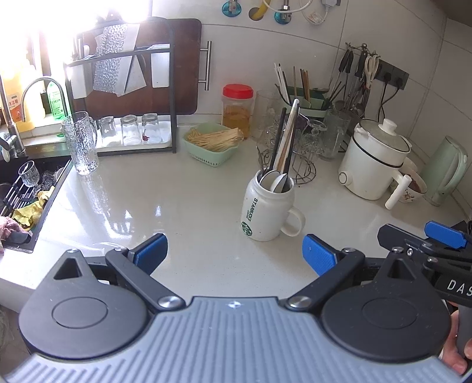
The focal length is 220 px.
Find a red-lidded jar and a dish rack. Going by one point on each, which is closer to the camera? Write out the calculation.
Red-lidded jar: at (237, 107), depth: about 62.9 cm
Dish rack: at (127, 88), depth: about 48.7 cm
Comparison: 48.7 < 62.9
Closer to the camera: dish rack
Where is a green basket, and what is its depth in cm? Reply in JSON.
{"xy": [211, 144], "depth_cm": 56.5}
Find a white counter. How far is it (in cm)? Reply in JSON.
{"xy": [177, 206], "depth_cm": 47.1}
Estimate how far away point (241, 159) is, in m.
0.627
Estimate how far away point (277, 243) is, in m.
0.428
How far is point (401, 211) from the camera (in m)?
0.537
